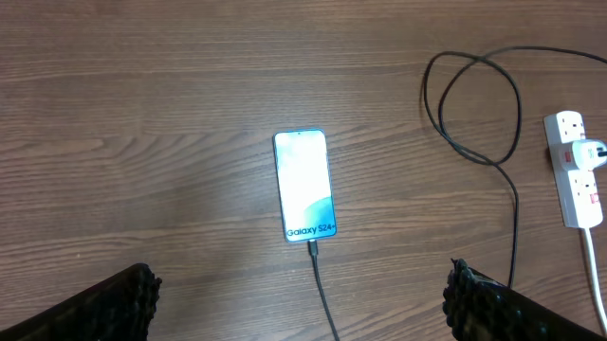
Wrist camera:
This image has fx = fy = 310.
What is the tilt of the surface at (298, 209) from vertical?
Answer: 88 degrees
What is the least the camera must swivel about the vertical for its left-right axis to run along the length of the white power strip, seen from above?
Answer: 81 degrees
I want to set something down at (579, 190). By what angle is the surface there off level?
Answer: 3 degrees
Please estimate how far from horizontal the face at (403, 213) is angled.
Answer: 0 degrees
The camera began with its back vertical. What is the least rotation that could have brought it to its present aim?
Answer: 76 degrees
